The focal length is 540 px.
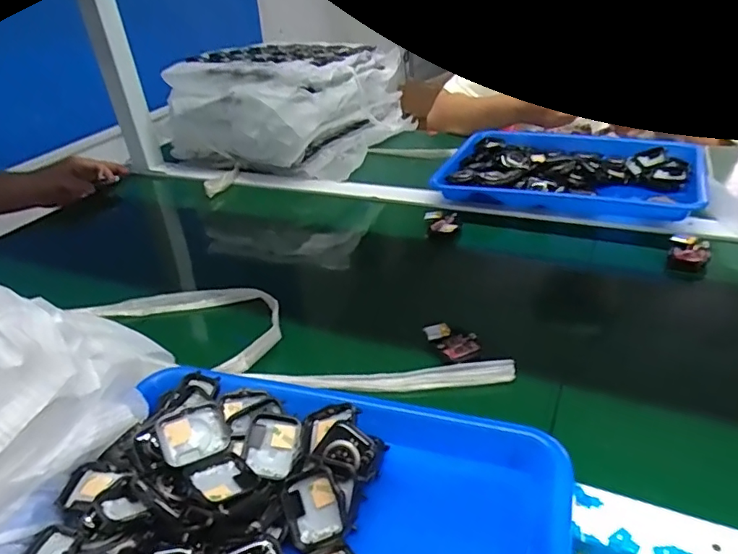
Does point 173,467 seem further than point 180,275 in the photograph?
No

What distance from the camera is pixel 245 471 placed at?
350 millimetres

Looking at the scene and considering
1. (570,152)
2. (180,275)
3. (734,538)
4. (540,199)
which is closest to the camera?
(734,538)

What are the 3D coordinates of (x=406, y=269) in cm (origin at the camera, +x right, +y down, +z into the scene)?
(17.5, -3.5, 249.9)

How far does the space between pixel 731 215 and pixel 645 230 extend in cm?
9.0

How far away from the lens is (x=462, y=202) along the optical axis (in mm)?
723

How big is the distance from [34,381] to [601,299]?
99.9cm

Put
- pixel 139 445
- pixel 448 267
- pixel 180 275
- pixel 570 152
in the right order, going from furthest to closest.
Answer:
pixel 448 267 → pixel 180 275 → pixel 570 152 → pixel 139 445

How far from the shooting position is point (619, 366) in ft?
3.536

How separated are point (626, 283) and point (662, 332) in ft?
0.394

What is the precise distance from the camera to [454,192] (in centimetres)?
71.8

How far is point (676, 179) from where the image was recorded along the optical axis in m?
0.689

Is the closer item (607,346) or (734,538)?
(734,538)

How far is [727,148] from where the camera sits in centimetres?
86.5

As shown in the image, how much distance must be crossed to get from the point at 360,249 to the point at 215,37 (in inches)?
50.13

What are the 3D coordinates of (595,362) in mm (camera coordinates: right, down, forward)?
(458, 173, 1090)

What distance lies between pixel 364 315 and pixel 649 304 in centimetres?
154.8

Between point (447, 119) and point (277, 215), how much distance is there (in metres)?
0.357

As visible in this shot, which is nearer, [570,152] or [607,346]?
[570,152]

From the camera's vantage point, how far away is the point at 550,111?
0.835 m

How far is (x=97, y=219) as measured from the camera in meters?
0.943

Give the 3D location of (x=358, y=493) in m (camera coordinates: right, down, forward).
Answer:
(-0.007, 0.137, 0.342)

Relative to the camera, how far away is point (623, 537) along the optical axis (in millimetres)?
327
